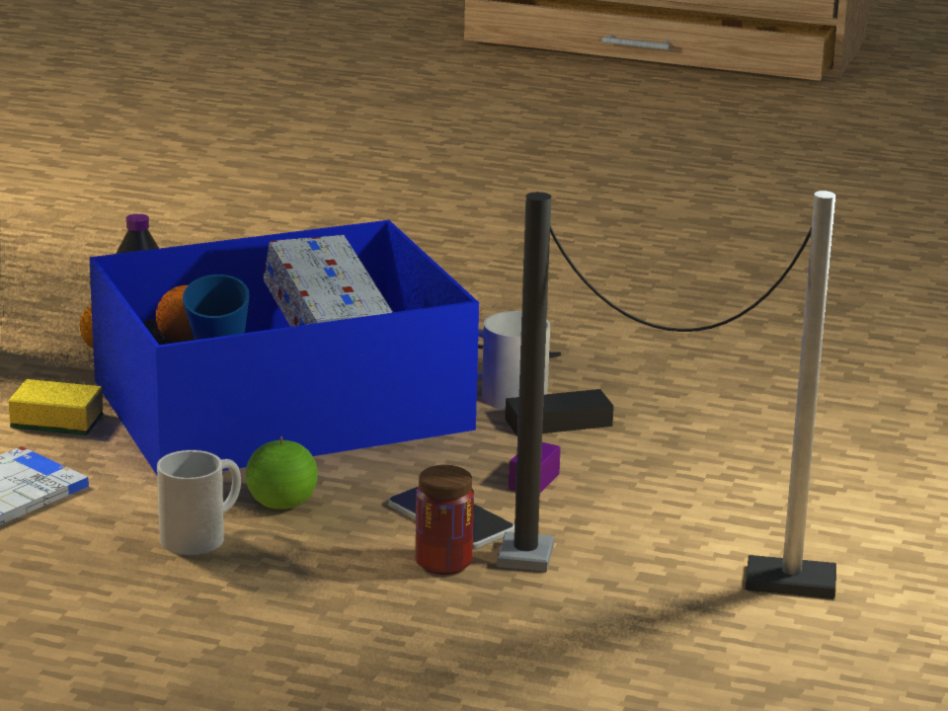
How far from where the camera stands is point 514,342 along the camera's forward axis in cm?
292.1

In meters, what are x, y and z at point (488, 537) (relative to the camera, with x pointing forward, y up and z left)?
(2.633, -0.203, -0.016)

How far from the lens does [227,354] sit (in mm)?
2730

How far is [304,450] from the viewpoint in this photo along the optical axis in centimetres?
268.6

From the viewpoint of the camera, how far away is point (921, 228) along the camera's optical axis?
359.3 centimetres

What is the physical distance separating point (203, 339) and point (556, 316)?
67.7 cm

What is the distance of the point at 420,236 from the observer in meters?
3.512

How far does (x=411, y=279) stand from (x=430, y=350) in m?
0.214

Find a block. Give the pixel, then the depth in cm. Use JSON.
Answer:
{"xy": [568, 411], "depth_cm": 289.8}

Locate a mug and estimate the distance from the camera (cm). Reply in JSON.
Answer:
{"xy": [194, 501], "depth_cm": 257.1}

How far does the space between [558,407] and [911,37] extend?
1.940 metres

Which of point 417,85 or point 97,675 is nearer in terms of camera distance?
point 97,675

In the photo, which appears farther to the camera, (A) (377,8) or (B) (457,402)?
(A) (377,8)

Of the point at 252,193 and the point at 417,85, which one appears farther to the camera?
the point at 417,85

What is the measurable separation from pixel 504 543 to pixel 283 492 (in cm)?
25.9

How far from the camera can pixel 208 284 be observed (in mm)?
2828

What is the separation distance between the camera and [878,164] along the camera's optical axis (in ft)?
12.676

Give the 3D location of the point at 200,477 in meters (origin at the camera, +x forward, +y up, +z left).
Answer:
(2.564, -0.132, 0.296)

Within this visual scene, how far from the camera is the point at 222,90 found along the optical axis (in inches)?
163.29
